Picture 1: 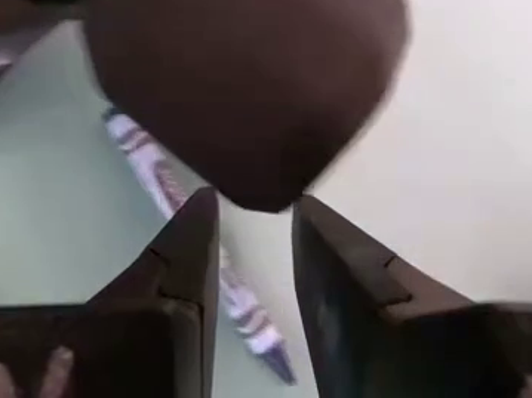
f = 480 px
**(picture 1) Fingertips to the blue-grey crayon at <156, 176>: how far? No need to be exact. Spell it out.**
Forty-three millimetres.

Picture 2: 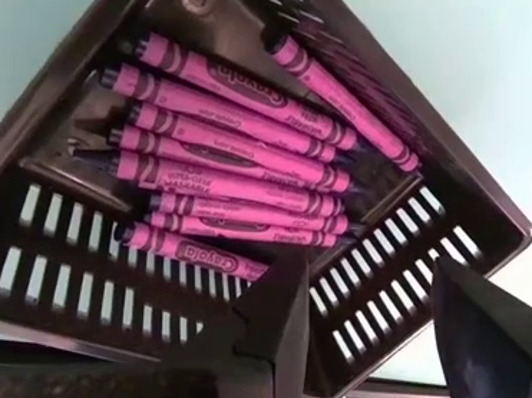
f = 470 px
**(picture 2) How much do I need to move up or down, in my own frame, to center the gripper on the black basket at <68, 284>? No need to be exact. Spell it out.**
Twelve millimetres down.

